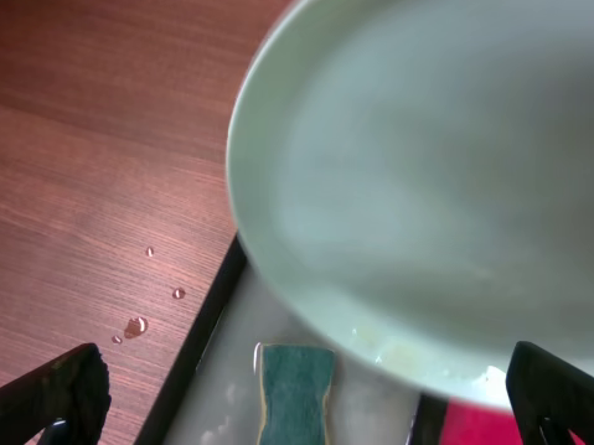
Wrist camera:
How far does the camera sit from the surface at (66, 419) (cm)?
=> Around 8.3 centimeters
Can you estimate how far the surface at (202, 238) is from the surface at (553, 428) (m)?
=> Around 0.317 meters
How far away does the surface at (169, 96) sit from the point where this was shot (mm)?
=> Around 429 millimeters
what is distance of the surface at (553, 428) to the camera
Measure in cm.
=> Around 7.9 centimeters
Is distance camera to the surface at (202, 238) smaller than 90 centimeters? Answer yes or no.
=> Yes
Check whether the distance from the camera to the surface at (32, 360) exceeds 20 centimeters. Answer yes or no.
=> Yes
